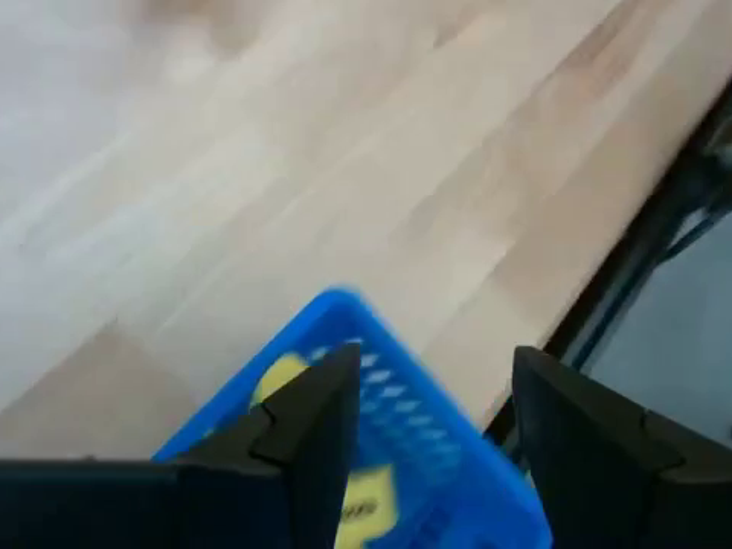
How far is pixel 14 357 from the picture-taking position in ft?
0.53

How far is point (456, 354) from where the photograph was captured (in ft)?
0.74

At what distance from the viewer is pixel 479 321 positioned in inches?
9.18

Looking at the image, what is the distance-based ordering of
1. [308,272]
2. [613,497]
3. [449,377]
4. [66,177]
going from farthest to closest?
[449,377] → [308,272] → [66,177] → [613,497]

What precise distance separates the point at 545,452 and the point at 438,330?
0.453 feet

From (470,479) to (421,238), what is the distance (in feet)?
0.34

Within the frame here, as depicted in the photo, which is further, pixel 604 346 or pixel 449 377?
pixel 604 346

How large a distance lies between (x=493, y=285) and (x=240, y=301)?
12.0 cm

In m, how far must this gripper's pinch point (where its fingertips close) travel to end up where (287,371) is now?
0.05

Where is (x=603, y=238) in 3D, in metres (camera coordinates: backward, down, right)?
(-0.273, -0.020, 0.135)

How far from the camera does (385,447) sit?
16.9 centimetres

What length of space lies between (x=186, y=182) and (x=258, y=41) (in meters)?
0.07

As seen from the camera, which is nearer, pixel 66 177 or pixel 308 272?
pixel 66 177

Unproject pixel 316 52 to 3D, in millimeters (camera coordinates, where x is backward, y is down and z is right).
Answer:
(-214, -96, -21)

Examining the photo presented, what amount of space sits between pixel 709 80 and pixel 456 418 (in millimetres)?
328

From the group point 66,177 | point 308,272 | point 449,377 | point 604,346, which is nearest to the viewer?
point 66,177

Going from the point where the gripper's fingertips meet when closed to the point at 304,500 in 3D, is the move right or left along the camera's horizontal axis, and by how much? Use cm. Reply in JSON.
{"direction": "left", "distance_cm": 2.3}

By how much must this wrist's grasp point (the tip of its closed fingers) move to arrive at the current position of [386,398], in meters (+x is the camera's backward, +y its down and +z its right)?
(-0.053, 0.020, -0.008)

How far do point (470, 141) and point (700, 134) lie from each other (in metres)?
0.18

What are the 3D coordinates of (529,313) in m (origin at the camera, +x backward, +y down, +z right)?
(-0.246, 0.020, 0.083)

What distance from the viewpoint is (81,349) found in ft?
0.55

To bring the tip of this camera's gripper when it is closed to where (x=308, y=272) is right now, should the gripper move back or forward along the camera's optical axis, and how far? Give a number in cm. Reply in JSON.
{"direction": "forward", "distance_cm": 9.3}

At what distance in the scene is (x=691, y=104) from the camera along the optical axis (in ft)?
1.05

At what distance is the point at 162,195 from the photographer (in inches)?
7.21

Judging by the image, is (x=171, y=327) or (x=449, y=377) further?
(x=449, y=377)

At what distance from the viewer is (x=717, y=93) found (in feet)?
1.10

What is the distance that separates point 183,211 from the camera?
0.18m
